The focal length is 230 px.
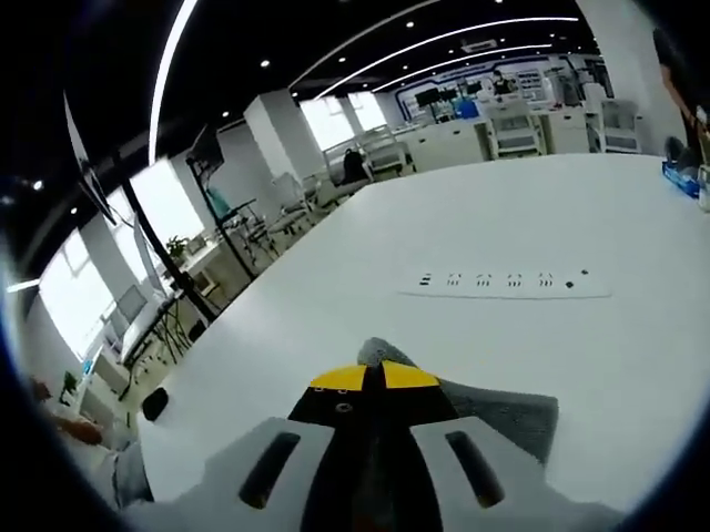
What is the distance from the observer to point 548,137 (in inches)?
61.92

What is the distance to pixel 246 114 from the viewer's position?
3.54m

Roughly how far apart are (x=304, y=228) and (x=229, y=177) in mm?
2186

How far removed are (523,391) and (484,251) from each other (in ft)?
0.73

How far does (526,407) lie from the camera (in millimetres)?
124

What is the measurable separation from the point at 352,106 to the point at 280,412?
661.5cm

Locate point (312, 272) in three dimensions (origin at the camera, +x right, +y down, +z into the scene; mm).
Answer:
(-119, 29, 504)

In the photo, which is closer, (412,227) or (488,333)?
(488,333)

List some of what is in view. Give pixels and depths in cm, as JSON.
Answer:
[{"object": "white power strip", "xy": [505, 284], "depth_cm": 25.4}]

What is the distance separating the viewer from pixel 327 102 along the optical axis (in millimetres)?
4962

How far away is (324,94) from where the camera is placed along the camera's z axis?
4811mm

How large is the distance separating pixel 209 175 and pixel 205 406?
5.717 feet

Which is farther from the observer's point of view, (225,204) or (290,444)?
(225,204)

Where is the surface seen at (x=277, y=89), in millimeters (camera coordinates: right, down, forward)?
(-1727, -3295, 3444)

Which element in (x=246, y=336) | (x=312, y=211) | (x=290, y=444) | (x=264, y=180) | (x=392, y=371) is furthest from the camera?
(x=264, y=180)

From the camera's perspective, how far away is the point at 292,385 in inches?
10.12

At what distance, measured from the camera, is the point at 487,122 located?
1858mm

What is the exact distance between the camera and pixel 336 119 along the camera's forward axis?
202.67 inches
